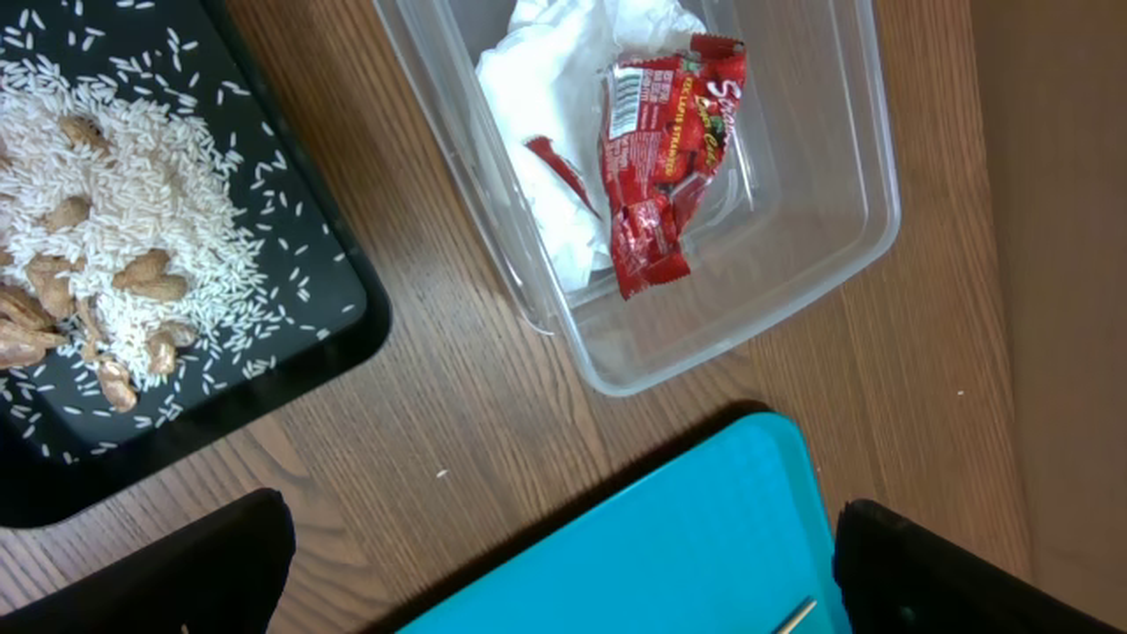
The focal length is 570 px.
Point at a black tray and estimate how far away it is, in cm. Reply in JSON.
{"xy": [103, 451], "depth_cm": 27.3}
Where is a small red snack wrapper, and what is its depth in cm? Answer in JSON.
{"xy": [675, 94], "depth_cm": 26.7}
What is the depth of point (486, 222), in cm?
31.7
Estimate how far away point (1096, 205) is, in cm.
39.9
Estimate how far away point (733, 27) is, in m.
0.340
